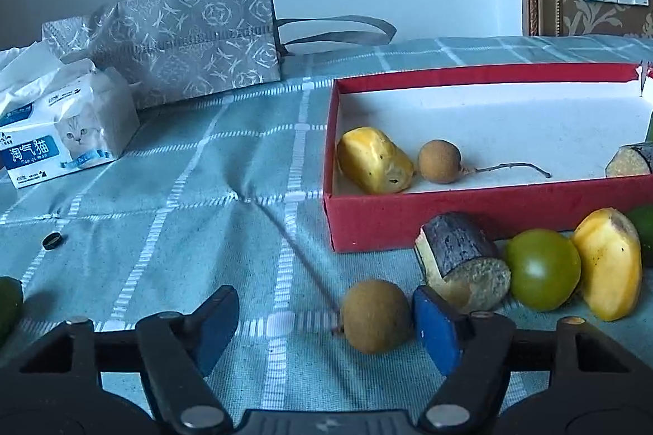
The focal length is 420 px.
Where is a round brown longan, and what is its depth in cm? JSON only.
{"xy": [377, 316], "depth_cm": 14.6}
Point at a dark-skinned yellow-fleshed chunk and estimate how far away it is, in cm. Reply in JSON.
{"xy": [462, 261], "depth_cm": 14.9}
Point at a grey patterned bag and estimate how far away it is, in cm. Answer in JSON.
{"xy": [186, 44], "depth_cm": 43.6}
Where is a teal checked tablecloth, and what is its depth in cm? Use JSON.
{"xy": [219, 212], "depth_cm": 25.4}
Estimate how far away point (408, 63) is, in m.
0.480
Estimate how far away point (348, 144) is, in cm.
24.6
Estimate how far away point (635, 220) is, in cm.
15.8
